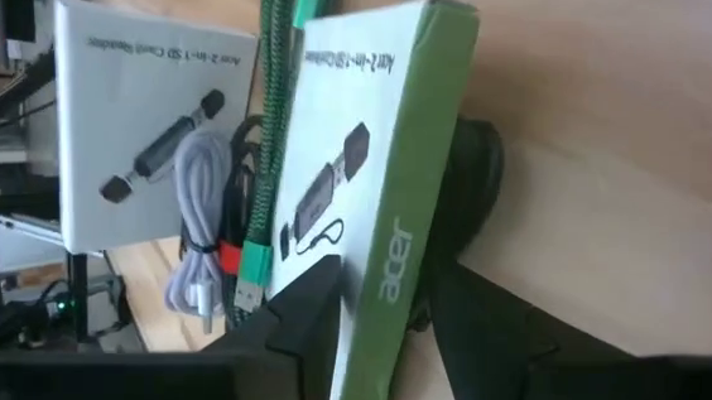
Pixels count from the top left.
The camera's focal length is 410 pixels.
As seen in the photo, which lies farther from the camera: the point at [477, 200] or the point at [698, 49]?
As for the point at [477, 200] and the point at [698, 49], the farther away is the point at [477, 200].

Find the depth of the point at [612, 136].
In this image, the depth of the point at [612, 136] is roughly 3.9 inches.

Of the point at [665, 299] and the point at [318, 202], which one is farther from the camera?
Between the point at [318, 202] and the point at [665, 299], the more distant from the lens is the point at [318, 202].

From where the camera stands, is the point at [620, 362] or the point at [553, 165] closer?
Weighing the point at [620, 362] against the point at [553, 165] for camera distance, the nearer is the point at [620, 362].

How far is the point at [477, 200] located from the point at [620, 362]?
The Euclidean distance from the point at [477, 200] to the point at [620, 362] measures 3.1 inches.

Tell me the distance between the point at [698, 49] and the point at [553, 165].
The point at [553, 165] lies at a distance from the point at [698, 49] of about 1.5 inches.

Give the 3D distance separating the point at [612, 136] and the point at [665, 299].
The Euclidean distance from the point at [612, 136] to the point at [665, 299] measures 1.6 inches.

